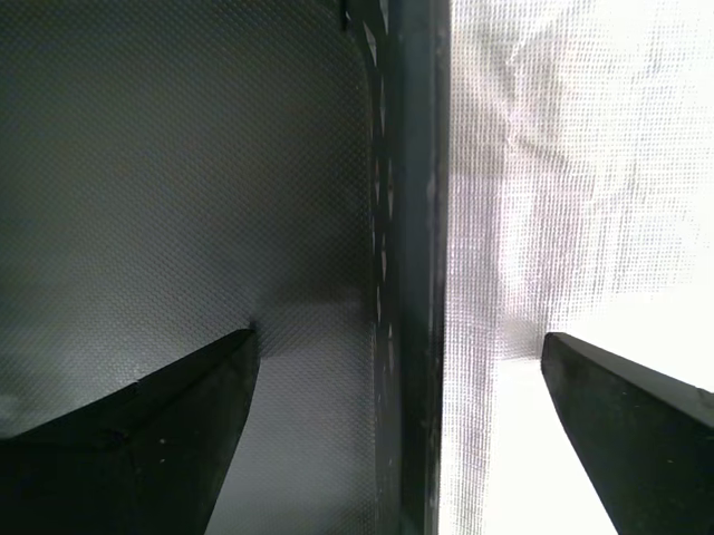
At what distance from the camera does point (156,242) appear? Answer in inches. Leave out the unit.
4.1
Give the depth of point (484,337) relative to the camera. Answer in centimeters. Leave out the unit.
11.0
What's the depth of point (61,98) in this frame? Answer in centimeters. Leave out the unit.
9.6
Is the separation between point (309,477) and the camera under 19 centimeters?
Yes
